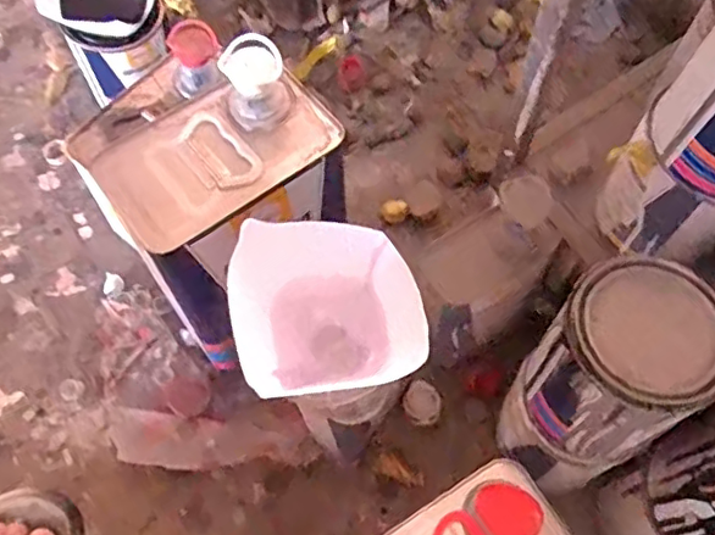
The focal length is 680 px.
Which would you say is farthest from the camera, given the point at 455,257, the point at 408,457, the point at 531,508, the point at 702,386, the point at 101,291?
the point at 101,291

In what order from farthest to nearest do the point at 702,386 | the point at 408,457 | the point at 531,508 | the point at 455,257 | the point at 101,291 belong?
1. the point at 101,291
2. the point at 408,457
3. the point at 455,257
4. the point at 531,508
5. the point at 702,386

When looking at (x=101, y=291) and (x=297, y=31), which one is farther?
(x=297, y=31)

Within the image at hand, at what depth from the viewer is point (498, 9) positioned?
0.903m

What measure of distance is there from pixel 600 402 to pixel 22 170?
0.685 metres

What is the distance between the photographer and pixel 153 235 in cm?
46.9

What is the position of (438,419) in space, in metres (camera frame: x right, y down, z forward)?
(0.079, 0.149, 0.668)

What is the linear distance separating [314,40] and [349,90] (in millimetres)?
89

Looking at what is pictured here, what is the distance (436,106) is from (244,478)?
19.15 inches

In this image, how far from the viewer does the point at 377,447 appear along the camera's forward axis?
26.38 inches

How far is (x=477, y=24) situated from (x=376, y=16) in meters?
0.135

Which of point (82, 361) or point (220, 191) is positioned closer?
point (220, 191)

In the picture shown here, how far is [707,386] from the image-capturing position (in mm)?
414

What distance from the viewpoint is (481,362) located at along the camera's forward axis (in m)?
0.671

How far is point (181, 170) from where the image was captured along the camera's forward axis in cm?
50.0

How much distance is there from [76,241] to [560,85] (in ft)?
2.070

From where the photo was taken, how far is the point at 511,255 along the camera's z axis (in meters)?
0.551

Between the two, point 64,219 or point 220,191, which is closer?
point 220,191

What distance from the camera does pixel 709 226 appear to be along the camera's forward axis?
539 millimetres

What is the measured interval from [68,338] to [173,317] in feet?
0.374

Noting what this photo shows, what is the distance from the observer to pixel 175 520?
0.659 m

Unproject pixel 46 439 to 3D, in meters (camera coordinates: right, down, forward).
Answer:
(-0.305, 0.169, 0.679)

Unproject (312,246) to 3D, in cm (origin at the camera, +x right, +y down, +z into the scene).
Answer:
(-2.8, -1.3, 43.8)
